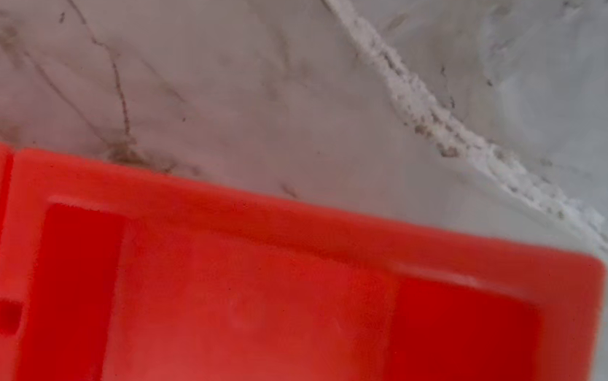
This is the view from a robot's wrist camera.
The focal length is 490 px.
Which is the more distant of pixel column 164, row 361 and pixel column 40, row 225?
pixel column 164, row 361
depth of pixel column 379, row 141
Report lengths in inches.
7.3
Out of pixel column 456, row 259 and pixel column 358, row 316, which is closer in?
pixel column 456, row 259
